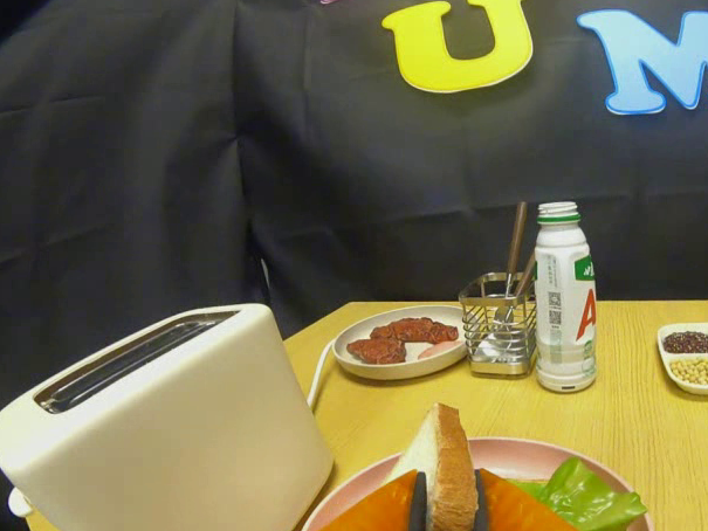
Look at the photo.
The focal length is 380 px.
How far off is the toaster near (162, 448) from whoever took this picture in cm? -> 15.7 centimeters
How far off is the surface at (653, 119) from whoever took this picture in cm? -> 48.1 centimeters
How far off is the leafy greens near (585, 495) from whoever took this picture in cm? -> 14.8 centimeters
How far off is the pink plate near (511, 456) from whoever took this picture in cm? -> 22.8 centimeters
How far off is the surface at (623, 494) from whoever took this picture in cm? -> 13.4 centimeters
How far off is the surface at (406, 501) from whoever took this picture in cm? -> 10.3 centimeters
